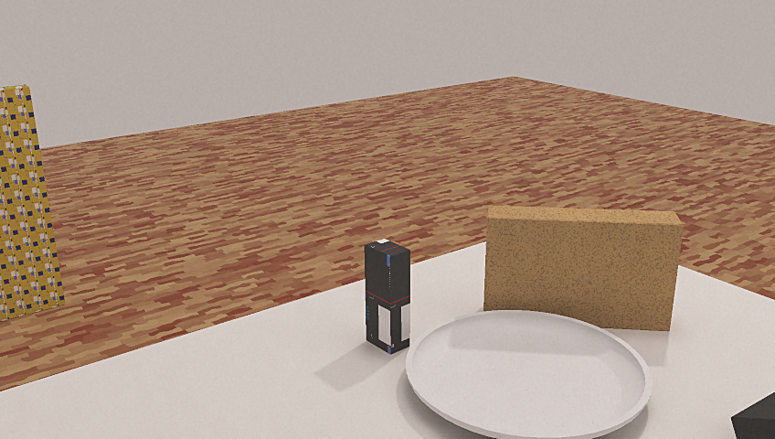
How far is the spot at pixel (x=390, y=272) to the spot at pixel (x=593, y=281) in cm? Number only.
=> 17
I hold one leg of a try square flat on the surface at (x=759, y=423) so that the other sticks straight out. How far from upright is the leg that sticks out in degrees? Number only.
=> 89
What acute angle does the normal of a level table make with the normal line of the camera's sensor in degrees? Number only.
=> 70
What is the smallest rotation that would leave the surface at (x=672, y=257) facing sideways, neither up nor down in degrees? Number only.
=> 0
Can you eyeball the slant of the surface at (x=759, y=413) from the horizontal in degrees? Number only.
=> 27
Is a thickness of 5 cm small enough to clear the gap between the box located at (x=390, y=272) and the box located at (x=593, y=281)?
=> Yes.
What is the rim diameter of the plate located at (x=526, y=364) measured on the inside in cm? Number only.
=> 16
